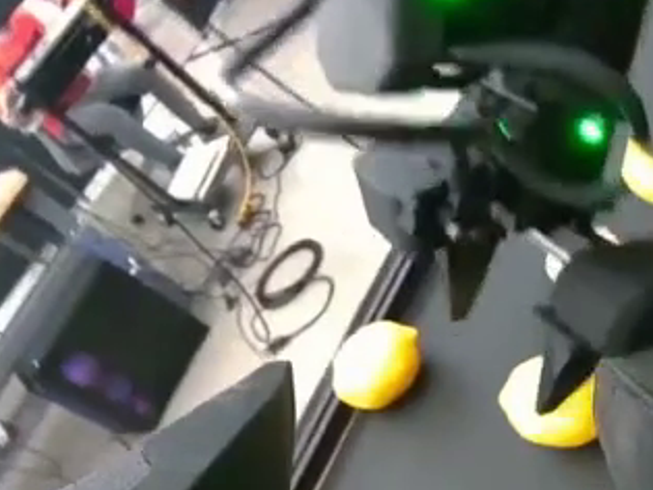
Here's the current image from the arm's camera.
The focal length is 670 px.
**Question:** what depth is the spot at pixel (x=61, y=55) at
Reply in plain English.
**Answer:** It's roughly 2.82 m from the lens.

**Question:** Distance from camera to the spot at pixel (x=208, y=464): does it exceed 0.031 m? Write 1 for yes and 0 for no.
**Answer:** 1

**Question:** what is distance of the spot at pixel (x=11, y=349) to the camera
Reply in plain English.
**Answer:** It's 2.46 m away.

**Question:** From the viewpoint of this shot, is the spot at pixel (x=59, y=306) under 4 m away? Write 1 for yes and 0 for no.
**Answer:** 1

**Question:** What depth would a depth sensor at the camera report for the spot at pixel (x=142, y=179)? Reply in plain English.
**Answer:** Somewhere near 3.25 m.

